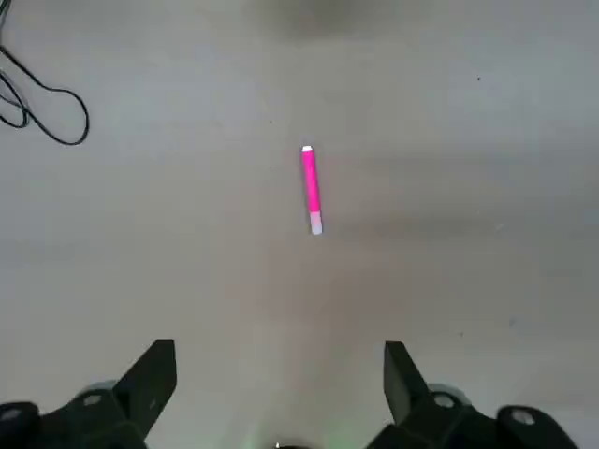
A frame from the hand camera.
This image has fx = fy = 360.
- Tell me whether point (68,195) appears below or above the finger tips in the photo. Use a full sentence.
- Point (68,195) appears above the finger tips in the photo.
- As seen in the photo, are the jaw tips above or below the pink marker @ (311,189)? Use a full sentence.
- In the photo, the jaw tips are below the pink marker @ (311,189).
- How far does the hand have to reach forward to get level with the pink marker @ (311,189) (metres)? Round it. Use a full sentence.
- Moving straight along its axis, the tool tip reaches the level of the pink marker @ (311,189) after 0.39 m.
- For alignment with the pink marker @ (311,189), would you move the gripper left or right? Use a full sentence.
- From the hand's current position, the pink marker @ (311,189) is to the right.
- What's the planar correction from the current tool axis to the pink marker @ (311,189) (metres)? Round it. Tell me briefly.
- The gripper should go 0.02 m right and 0.06 m up.
